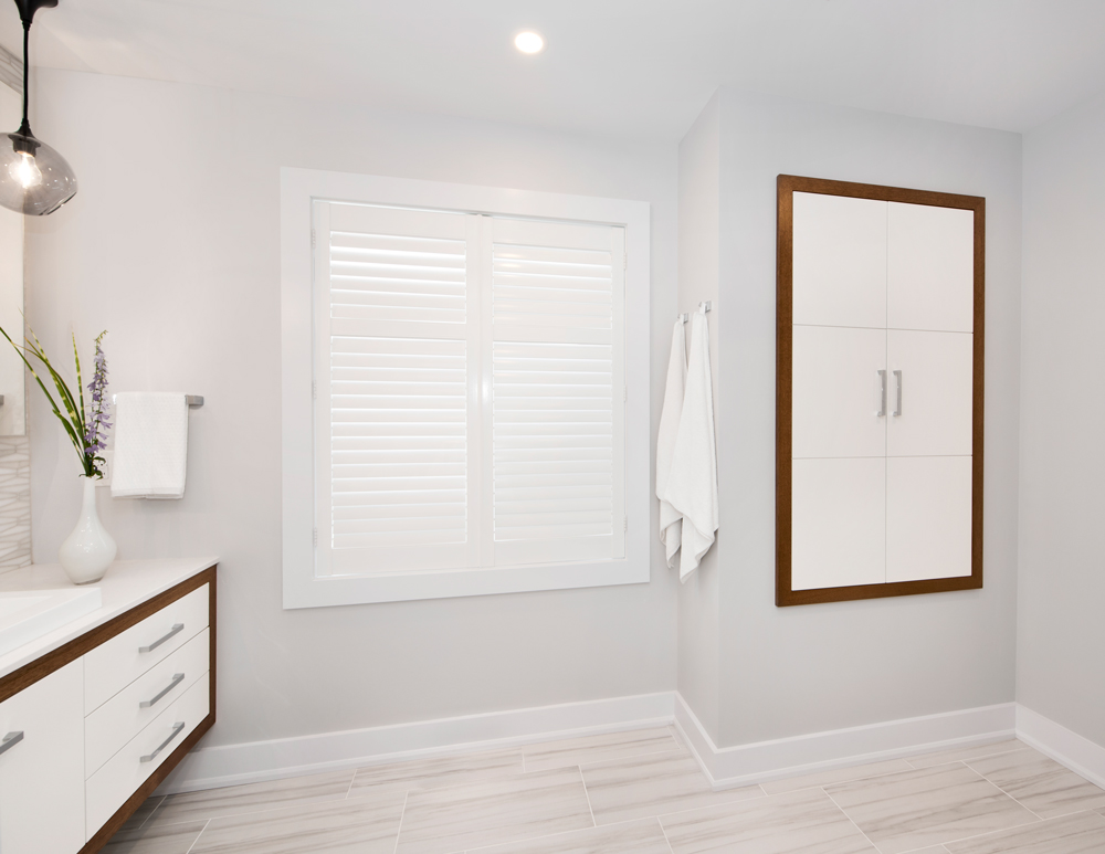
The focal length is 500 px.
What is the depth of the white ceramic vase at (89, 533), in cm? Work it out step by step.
Endpoints: (95, 478), (65, 569)
True size ≈ 28.2 cm
Size in pixels = √((95 − 65)² + (569 − 478)²) = 96 px
Distance from the camera = focal length × true size / size in pixels = 500 × 28.2 / 96 = 146.9 cm
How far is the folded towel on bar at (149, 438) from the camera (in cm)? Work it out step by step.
Endpoints: (149, 392), (149, 498)
True size ≈ 35.5 cm
Size in pixels = 498 − 392 = 106 px
Distance from the camera = focal length × true size / size in pixels = 500 × 35.5 / 106 = 167.5 cm
